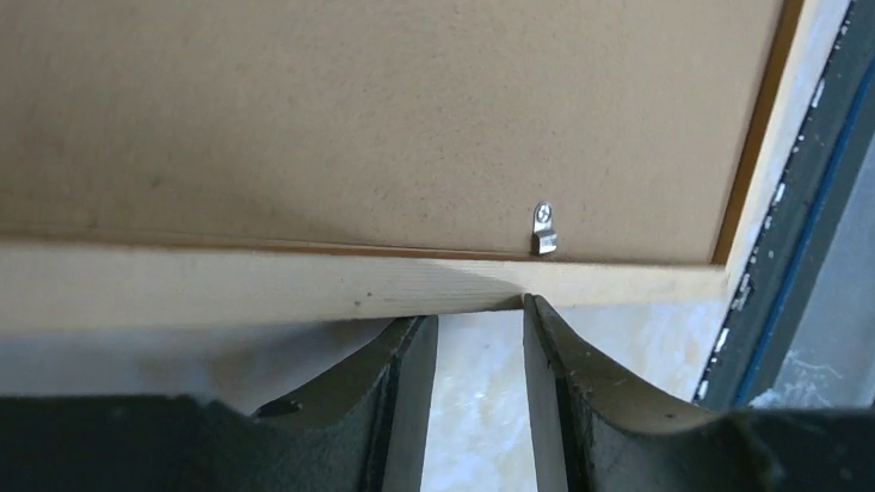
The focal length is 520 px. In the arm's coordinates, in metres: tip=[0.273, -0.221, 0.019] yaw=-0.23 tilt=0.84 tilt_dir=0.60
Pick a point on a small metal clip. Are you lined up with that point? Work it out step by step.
Small metal clip: at (543, 240)
Where the gripper would land, going straight down: (461, 300)
Offset right in the picture ≈ 0.040 m
Offset up in the picture ≈ 0.010 m
Picture right, in the arm's axes = (cos(yaw), sin(yaw)) = (cos(-0.23), sin(-0.23)) = (0.974, -0.228)
Picture up, in the arm's axes = (-sin(yaw), cos(yaw)) = (0.228, 0.974)
Move = offset right × picture right + offset up × picture up = 0.040 × (0.974, -0.228) + 0.010 × (0.228, 0.974) = (0.041, 0.001) m
New position = tip + move = (0.273, -0.221) + (0.041, 0.001) = (0.314, -0.220) m
Length of the move = √(0.041² + 0.001²) = 0.041 m
Lined up (within 0.02 m)? 0.041 ≥ 0.02, so no
